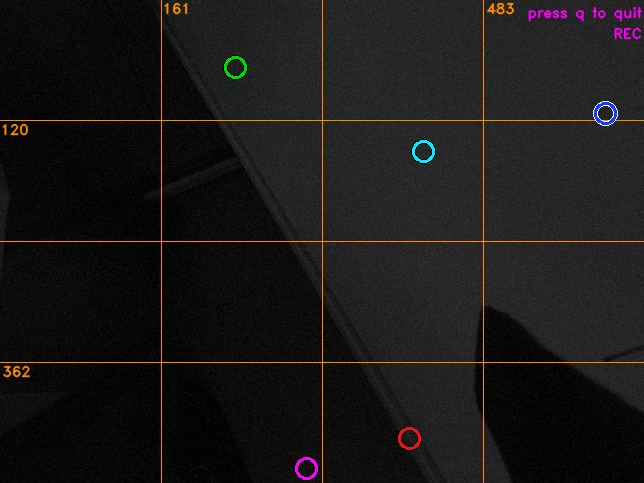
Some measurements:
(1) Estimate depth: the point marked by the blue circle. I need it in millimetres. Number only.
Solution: 288
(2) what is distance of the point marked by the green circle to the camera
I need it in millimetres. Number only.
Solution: 557
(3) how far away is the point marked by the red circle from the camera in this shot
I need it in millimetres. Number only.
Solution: 419
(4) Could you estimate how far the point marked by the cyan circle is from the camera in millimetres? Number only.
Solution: 382
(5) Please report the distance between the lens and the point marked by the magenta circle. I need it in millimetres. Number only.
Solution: 999
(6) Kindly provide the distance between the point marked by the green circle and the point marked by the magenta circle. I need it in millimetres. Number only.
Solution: 796
